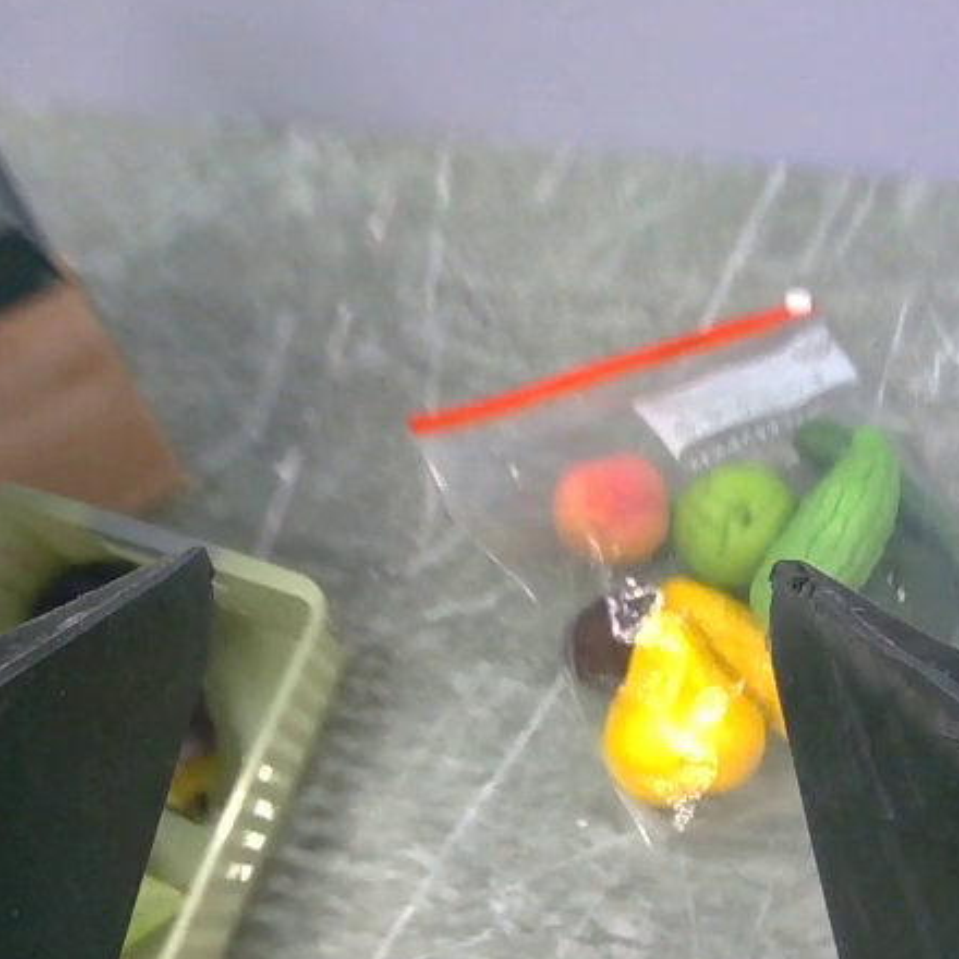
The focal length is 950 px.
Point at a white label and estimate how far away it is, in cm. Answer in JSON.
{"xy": [777, 382], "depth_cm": 58.1}
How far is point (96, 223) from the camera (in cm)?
69.7
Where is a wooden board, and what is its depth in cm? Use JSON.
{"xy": [11, 406], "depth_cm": 61.2}
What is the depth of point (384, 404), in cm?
60.1
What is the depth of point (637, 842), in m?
0.468
